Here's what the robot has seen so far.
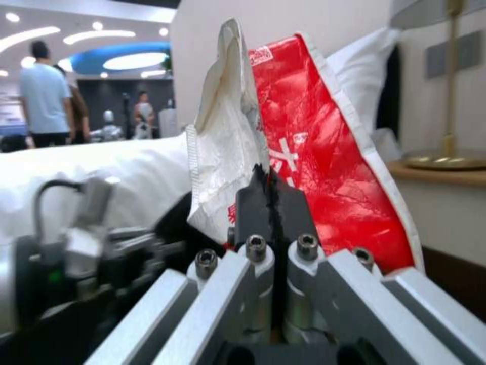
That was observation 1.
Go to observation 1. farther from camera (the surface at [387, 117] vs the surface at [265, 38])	The surface at [265, 38]
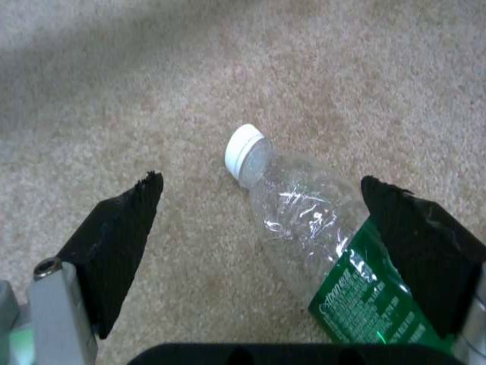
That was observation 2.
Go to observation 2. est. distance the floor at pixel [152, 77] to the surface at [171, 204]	10.2 centimetres
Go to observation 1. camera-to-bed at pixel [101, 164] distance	51.9 centimetres
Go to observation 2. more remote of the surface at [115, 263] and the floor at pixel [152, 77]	The floor at pixel [152, 77]
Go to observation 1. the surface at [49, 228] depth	44.0 centimetres
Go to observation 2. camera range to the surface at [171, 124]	21.4 centimetres
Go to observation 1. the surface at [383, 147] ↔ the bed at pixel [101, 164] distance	103.5 centimetres
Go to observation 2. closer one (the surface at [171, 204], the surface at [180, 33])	The surface at [171, 204]
